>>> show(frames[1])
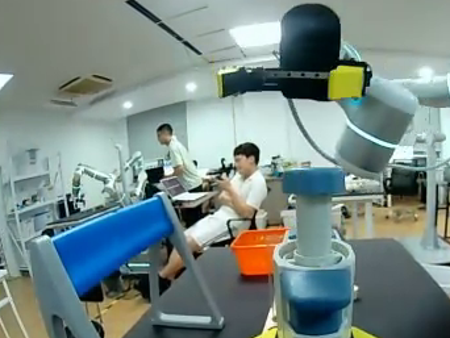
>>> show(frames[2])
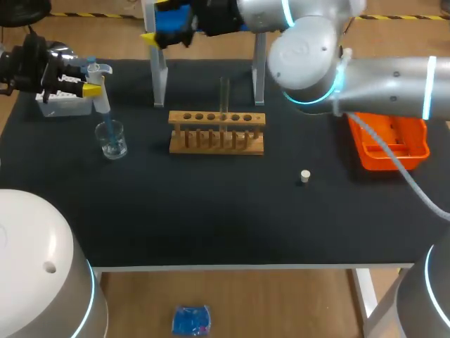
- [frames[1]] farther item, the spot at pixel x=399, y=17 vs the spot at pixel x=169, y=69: the spot at pixel x=169, y=69
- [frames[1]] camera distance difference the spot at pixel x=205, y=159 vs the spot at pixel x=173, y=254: 11.9ft
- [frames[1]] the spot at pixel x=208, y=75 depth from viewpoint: 14.7ft
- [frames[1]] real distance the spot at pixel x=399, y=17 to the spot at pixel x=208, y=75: 9.7ft
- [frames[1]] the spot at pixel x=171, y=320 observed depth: 1.7ft
